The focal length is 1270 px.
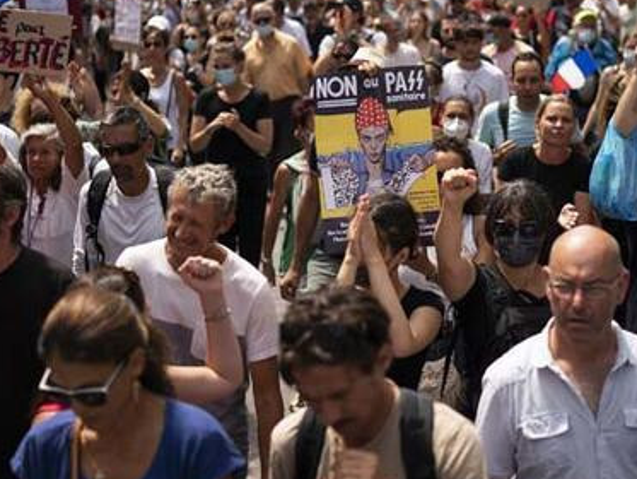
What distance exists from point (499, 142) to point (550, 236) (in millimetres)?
2475

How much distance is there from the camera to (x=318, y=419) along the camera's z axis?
3073 mm

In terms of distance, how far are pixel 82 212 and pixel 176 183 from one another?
146 centimetres

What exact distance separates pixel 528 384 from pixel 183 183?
1.42 metres

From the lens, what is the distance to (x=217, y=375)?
3.86 m

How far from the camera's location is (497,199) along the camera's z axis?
4398mm

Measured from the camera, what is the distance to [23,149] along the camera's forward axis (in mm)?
6101

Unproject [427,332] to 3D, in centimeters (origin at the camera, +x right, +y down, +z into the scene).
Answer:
(36, 30, 415)

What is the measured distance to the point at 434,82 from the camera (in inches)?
365

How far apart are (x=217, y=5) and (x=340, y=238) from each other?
15.6m

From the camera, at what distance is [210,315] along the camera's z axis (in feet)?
12.6

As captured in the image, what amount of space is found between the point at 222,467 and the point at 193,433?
0.10 m

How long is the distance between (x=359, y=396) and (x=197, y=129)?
5.31 m

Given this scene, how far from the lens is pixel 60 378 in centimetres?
287

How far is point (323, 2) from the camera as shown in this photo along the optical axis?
645 inches

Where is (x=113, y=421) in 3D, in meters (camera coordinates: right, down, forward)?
(-0.46, 0.41, 2.91)

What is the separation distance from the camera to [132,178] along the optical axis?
5522 millimetres

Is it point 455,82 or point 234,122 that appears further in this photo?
point 455,82

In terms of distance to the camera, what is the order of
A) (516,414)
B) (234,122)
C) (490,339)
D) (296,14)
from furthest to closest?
1. (296,14)
2. (234,122)
3. (490,339)
4. (516,414)

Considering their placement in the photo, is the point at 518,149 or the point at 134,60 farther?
the point at 134,60

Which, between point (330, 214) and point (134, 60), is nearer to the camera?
point (330, 214)

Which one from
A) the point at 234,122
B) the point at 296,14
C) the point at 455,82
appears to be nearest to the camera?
the point at 234,122

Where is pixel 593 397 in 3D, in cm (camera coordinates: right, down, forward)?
(74, 42, 339)
